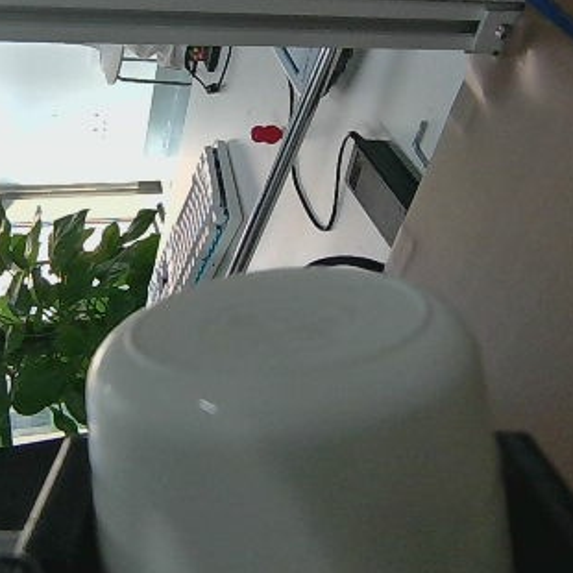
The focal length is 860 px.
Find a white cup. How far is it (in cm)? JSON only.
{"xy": [292, 448], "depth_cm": 10.4}
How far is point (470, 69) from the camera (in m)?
0.515
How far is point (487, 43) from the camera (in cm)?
47.6
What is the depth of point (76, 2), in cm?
38.8
